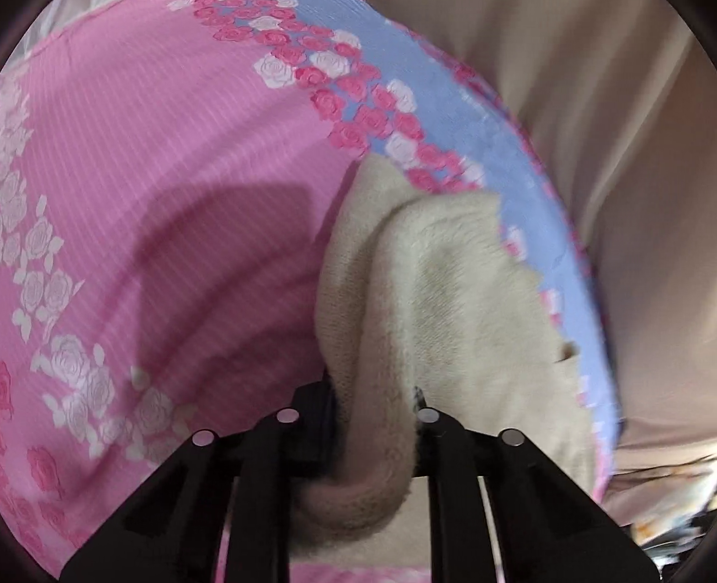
Tell me the distance from the viewpoint to pixel 390,307. (in meters) -> 0.103
What distance is the pink rose bedspread at 177,175 from the camera at? (in meters) -> 0.110
